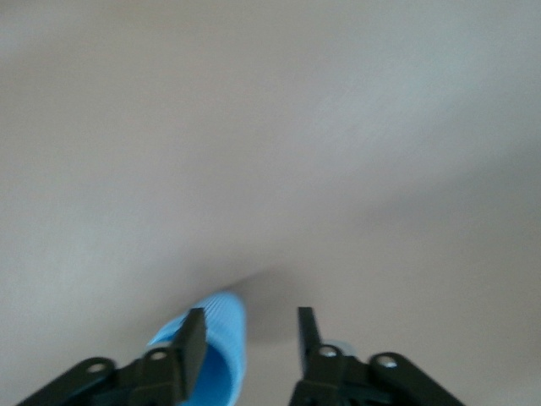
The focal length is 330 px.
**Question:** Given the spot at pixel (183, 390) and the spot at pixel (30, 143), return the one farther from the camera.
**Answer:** The spot at pixel (30, 143)

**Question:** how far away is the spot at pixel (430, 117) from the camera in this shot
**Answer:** 0.355 metres

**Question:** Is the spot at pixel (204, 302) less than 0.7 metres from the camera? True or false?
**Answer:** True

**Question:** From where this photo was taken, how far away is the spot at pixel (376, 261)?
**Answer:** 0.371 metres

